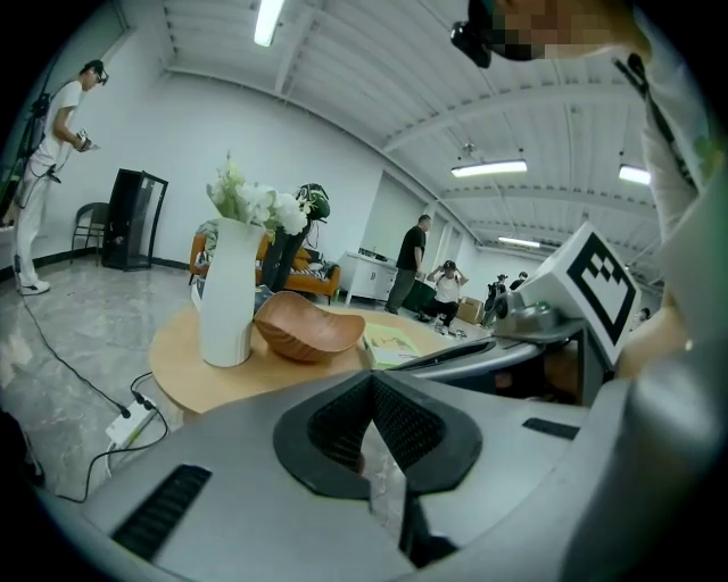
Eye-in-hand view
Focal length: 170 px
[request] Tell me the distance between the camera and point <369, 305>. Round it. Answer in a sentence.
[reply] By my estimate, point <369, 305> is 2.7 m from the camera.
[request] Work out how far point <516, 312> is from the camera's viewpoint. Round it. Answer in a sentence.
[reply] From the lens, point <516, 312> is about 0.1 m away.
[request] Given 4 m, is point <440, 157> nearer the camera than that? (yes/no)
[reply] yes
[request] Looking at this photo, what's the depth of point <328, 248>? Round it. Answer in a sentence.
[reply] Point <328, 248> has a depth from the camera of 2.6 m.
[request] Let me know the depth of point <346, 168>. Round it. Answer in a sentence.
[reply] From the viewpoint of this photo, point <346, 168> is 2.4 m away.
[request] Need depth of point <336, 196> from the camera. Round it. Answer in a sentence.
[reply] The range from the camera to point <336, 196> is 2.5 m.
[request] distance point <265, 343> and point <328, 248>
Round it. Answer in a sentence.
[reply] The straight-line distance between point <265, 343> and point <328, 248> is 2.4 m.
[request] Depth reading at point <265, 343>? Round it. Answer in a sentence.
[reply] The estimated depth of point <265, 343> from the camera is 0.3 m.
